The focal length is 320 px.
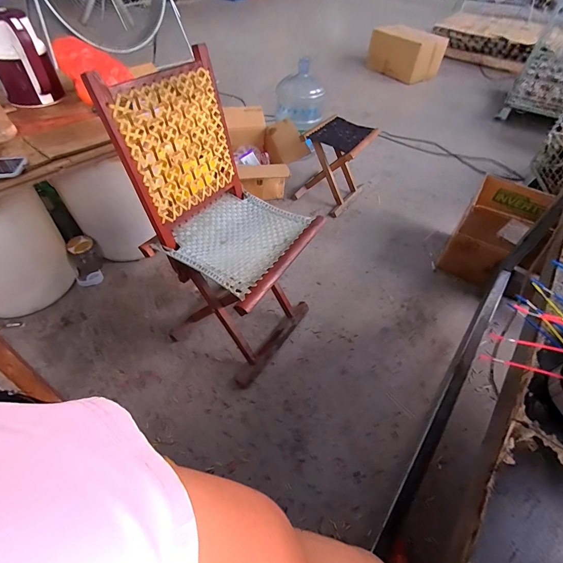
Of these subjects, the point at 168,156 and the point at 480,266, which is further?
the point at 480,266

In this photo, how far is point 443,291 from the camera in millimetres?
1234

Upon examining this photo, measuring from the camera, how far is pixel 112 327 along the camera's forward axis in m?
1.098

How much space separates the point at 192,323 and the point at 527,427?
92.7 cm

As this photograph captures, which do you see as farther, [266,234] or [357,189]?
[357,189]

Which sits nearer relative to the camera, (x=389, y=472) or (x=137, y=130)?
(x=137, y=130)

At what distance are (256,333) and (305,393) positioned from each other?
263 millimetres

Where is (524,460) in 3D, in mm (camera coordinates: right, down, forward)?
(267, 196, 351)

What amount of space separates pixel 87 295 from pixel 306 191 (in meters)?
1.069

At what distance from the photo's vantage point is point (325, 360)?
1.036 meters

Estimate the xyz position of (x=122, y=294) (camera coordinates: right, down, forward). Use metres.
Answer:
(-0.602, 0.047, 1.202)

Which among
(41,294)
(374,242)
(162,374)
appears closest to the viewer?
(162,374)

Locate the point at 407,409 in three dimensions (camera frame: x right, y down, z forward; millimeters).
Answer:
(368, 373, 927)

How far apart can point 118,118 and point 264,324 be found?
753 mm

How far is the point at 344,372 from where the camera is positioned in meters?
1.011

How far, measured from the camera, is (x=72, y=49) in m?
0.994

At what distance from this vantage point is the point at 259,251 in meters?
0.801

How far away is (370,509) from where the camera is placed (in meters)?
0.780

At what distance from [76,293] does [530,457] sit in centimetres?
132.5

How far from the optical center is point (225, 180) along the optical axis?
0.861 m

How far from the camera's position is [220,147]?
0.821 metres

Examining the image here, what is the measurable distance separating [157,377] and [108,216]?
59.3 centimetres

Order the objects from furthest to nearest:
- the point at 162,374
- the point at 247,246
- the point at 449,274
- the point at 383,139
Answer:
the point at 383,139 → the point at 449,274 → the point at 162,374 → the point at 247,246
